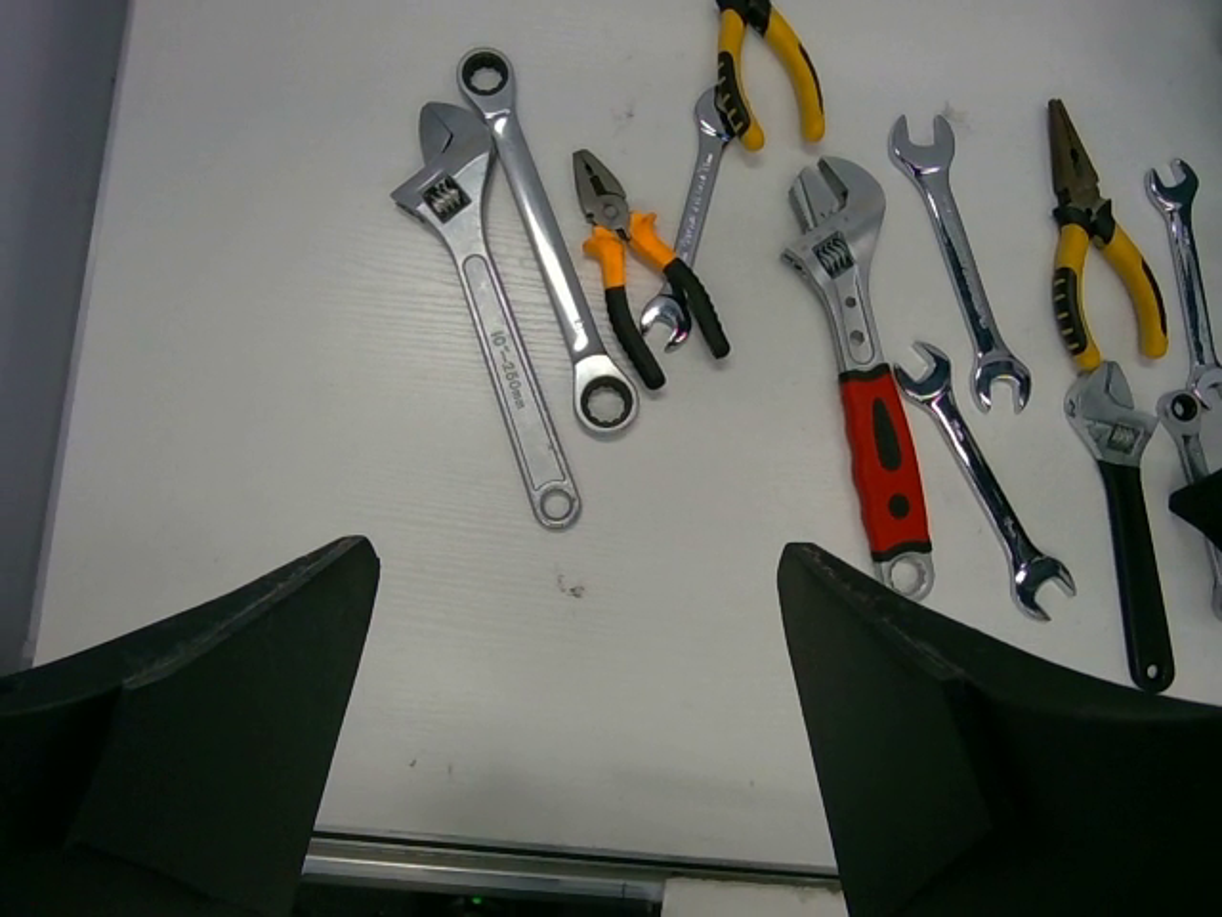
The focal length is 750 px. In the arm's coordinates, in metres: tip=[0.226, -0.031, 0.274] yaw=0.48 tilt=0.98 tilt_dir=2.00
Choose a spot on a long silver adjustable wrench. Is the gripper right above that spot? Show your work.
Long silver adjustable wrench: at (478, 316)
Spot straight below the gripper: (558, 547)
Error right in the image ≈ -0.045 m
Error up in the image ≈ 0.125 m
Image right, in the arm's axes = (cos(yaw), sin(yaw)) = (cos(0.48), sin(0.48)) = (0.887, 0.462)
Image up, in the arm's axes = (-sin(yaw), cos(yaw)) = (-0.462, 0.887)
Move = error right · image right + error up · image up = -0.045 · (0.887, 0.462) + 0.125 · (-0.462, 0.887) = (-0.098, 0.090) m
Goal = tip + move = (0.226, -0.031) + (-0.098, 0.090) = (0.128, 0.059) m
Distance to move = √((-0.098)² + 0.090²) = 0.133 m
Lined up (within 0.02 m)? 0.133 ≥ 0.02, so no
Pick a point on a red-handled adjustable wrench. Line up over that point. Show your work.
Red-handled adjustable wrench: at (863, 363)
Spot straight below the gripper: (558, 547)
Error right in the image ≈ 0.169 m
Error up in the image ≈ 0.103 m
Image right, in the arm's axes = (cos(yaw), sin(yaw)) = (cos(0.48), sin(0.48)) = (0.887, 0.462)
Image up, in the arm's axes = (-sin(yaw), cos(yaw)) = (-0.462, 0.887)
Move = error right · image right + error up · image up = 0.169 · (0.887, 0.462) + 0.103 · (-0.462, 0.887) = (0.102, 0.169) m
Goal = tip + move = (0.226, -0.031) + (0.102, 0.169) = (0.328, 0.138) m
Distance to move = √(0.102² + 0.169²) = 0.197 m
Lined up to begin with (within 0.02 m)? 0.197 ≥ 0.02, so no
